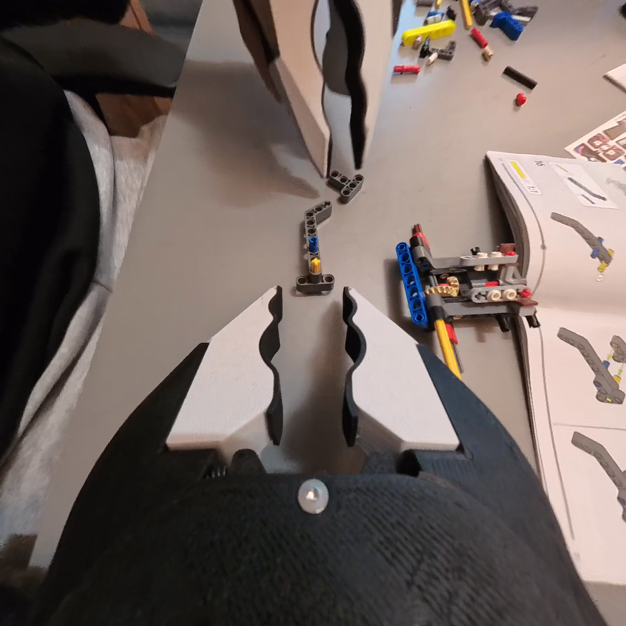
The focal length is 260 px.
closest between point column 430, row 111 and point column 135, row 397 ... point column 135, row 397
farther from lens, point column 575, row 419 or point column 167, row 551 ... point column 575, row 419
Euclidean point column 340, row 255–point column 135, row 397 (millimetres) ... 148
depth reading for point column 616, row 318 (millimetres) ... 161
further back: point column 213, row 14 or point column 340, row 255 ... point column 213, row 14
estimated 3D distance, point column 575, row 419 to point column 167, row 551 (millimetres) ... 196
